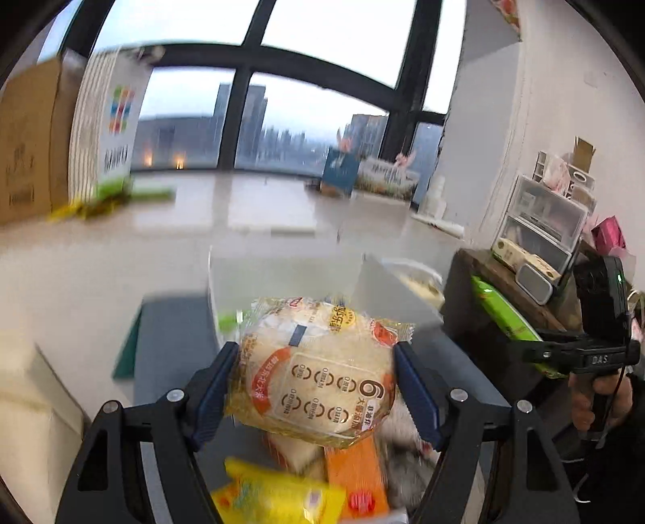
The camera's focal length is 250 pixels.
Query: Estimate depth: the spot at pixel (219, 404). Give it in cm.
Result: roughly 8 cm
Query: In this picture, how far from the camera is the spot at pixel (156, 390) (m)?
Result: roughly 0.25 m
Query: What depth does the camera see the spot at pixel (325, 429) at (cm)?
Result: roughly 9 cm
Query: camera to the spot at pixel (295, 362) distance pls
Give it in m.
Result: roughly 0.11 m
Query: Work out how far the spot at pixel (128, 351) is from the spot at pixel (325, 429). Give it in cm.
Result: roughly 53 cm
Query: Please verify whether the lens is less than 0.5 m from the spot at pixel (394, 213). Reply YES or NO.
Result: NO
